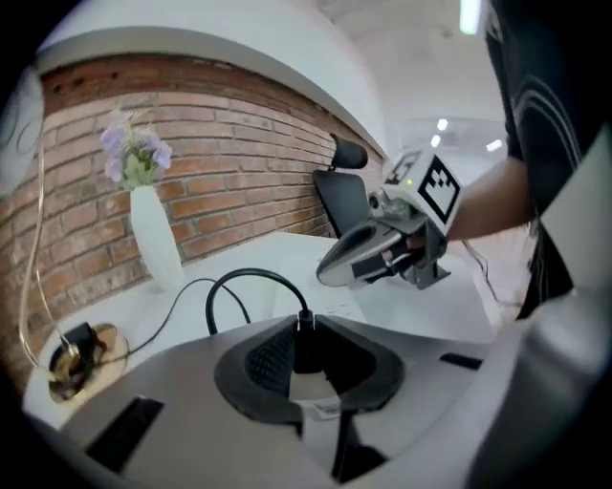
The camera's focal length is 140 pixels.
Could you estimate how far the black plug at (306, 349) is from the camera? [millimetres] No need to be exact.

About 99 millimetres

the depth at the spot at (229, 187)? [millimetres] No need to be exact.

About 419 millimetres

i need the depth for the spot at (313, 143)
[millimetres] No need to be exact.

About 711 millimetres

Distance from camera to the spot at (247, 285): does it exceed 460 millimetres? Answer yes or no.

No

